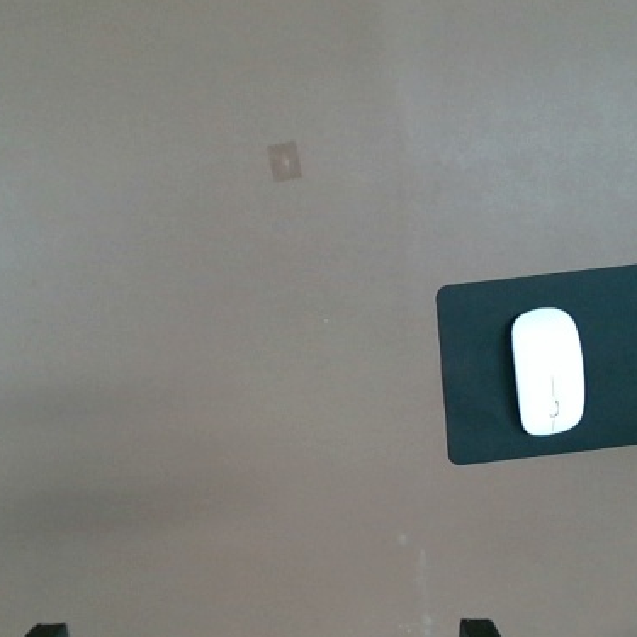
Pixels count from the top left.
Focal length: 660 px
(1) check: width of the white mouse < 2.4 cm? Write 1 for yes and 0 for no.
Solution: 0
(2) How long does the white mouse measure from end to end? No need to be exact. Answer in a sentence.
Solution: From one end to the other, the white mouse is roughly 11 cm.
